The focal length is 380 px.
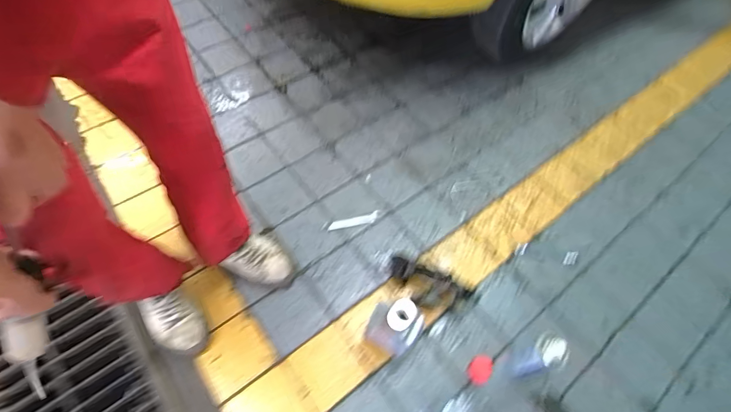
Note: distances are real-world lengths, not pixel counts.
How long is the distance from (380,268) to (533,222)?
1.605ft

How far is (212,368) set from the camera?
87.6cm

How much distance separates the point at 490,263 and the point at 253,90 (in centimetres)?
97.3

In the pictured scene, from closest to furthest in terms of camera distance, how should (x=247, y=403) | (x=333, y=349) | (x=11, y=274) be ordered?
(x=11, y=274) < (x=247, y=403) < (x=333, y=349)

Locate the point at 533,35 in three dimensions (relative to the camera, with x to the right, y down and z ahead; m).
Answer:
(0.596, -0.605, 1.358)

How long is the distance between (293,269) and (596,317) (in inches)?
31.79

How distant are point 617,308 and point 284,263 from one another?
34.56 inches

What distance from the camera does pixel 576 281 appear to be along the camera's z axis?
1.034m

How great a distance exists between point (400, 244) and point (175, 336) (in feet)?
1.950

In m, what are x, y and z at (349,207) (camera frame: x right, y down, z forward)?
(-0.045, 0.003, 1.110)

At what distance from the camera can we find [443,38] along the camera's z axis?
4.444 feet

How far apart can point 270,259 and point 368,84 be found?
766mm

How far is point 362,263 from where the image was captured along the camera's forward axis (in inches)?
41.11

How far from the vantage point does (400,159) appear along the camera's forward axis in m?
1.236

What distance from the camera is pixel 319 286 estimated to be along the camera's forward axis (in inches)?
39.48

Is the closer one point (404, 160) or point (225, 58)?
point (404, 160)

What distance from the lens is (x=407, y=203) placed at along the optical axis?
3.837 ft

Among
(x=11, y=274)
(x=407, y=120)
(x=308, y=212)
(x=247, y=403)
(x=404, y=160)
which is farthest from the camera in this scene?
(x=407, y=120)

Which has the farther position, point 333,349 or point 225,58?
point 225,58

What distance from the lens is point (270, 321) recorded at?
93.2 cm

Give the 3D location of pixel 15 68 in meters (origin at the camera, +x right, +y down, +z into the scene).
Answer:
(-0.314, -0.124, 0.344)

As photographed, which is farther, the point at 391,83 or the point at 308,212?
the point at 391,83

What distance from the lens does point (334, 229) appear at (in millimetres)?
1080
